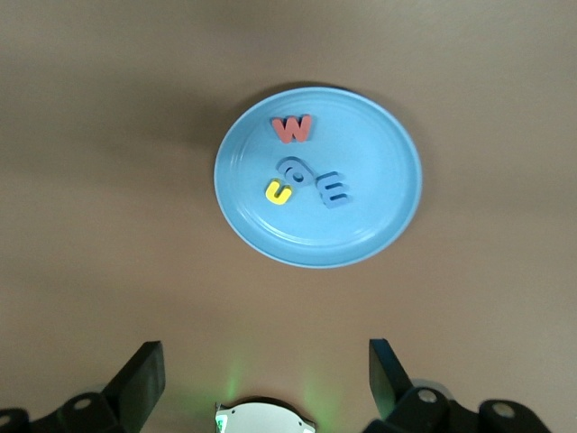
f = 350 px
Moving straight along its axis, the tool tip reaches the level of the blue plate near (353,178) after 0.195 m.
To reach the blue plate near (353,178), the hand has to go right.
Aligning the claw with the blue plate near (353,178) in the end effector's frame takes 0.076 m right and 0.077 m up.
